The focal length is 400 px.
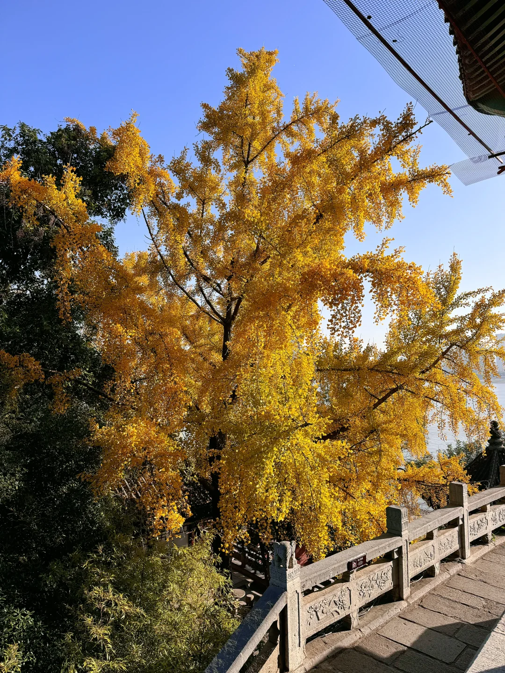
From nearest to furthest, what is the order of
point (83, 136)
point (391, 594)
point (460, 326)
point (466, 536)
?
point (391, 594), point (466, 536), point (460, 326), point (83, 136)

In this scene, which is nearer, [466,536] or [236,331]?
[466,536]

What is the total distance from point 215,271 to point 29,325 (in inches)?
184

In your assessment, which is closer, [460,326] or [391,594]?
[391,594]

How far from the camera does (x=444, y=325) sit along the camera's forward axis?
8016 millimetres

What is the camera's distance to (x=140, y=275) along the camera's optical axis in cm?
1066

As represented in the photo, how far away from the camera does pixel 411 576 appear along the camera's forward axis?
5.19 metres

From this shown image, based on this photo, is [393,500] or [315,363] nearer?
[315,363]

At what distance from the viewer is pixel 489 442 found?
11.1 meters

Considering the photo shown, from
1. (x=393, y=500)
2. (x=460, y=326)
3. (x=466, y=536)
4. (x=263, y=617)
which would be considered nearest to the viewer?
(x=263, y=617)

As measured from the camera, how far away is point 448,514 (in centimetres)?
598

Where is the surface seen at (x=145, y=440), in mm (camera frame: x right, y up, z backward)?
(-1824, -1768, -6777)

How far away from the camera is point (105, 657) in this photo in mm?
4762

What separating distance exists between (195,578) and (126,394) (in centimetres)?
460

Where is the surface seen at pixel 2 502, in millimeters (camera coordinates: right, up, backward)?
(-4872, -3241, -7773)

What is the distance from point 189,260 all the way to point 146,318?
1913 mm

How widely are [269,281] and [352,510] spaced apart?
4511 millimetres

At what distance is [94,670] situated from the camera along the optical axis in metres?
4.00

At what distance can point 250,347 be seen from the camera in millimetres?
7781

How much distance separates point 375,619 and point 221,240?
23.8ft

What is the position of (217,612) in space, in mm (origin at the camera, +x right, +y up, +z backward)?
(-415, -3292, -4746)

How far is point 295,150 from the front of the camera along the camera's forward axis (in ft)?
28.5

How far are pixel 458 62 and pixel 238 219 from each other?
249 inches
